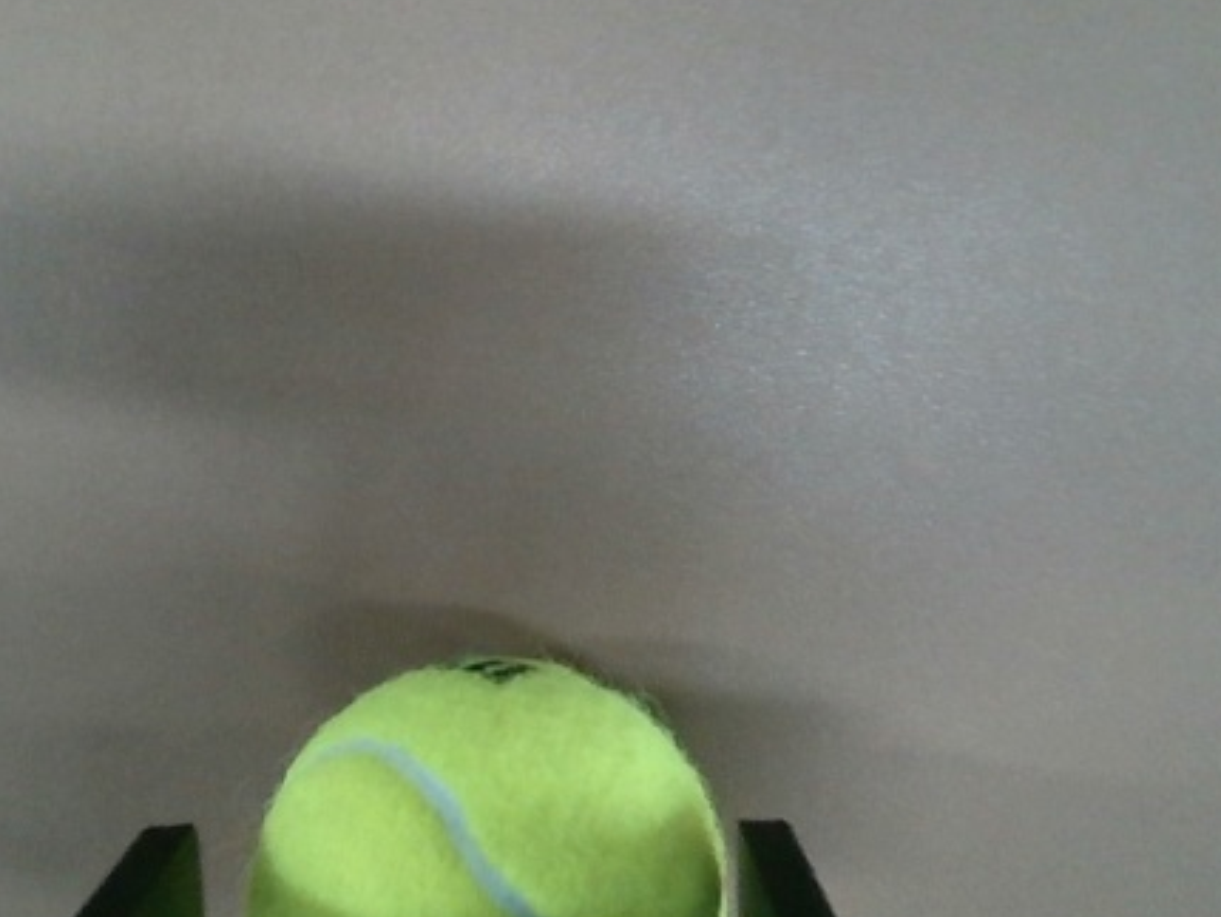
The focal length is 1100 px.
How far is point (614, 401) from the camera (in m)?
0.176
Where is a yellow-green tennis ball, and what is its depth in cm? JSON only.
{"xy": [486, 901], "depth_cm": 13.2}
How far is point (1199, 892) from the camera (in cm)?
18.8
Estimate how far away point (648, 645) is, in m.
0.182
